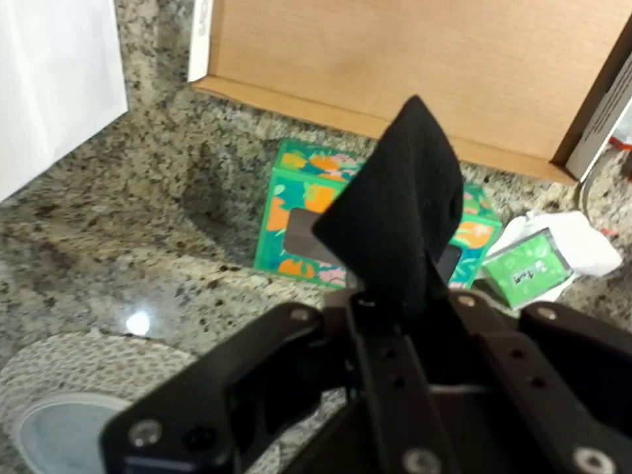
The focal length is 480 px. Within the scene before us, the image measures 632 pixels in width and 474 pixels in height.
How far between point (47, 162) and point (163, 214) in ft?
0.631

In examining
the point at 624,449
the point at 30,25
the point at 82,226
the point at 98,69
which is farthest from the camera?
the point at 82,226

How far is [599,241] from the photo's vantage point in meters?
0.559

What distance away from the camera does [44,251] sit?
494 mm

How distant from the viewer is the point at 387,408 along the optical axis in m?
0.081

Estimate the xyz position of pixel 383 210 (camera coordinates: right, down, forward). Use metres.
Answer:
(0.018, -0.007, 0.130)

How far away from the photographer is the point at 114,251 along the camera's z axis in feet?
1.615

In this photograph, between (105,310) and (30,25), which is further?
(105,310)

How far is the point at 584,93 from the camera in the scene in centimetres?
48.2

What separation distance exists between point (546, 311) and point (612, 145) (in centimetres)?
47.8

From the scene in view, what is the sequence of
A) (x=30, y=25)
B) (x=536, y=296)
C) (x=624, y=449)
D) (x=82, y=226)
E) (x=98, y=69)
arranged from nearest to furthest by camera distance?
(x=624, y=449), (x=30, y=25), (x=98, y=69), (x=82, y=226), (x=536, y=296)

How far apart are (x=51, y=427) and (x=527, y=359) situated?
0.688 m

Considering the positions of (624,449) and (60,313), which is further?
(60,313)

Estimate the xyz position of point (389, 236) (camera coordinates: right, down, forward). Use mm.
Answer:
(20, 0, 131)

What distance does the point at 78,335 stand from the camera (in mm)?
549

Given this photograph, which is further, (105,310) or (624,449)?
(105,310)

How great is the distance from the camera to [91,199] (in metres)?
0.574

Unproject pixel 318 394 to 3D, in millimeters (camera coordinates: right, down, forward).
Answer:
(1, 41, 124)

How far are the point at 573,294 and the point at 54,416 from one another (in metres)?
0.679

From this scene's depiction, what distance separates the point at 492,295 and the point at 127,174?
46.3cm

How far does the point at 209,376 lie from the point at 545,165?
505 mm

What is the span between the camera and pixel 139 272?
0.497m

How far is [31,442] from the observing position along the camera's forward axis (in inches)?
25.26
